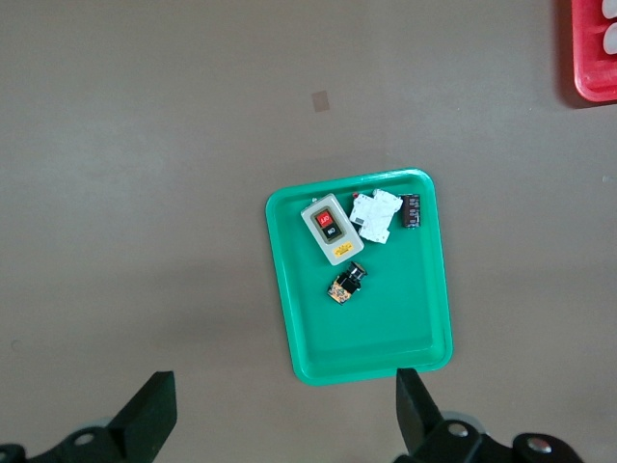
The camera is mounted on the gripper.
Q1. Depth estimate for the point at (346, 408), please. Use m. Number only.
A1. 0.658

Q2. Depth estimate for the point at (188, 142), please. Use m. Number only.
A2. 0.602

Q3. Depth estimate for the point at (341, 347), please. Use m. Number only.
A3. 0.640

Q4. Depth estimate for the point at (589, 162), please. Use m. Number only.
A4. 0.582

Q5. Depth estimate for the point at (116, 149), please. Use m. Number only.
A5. 0.608

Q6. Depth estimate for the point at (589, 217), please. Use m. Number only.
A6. 0.594

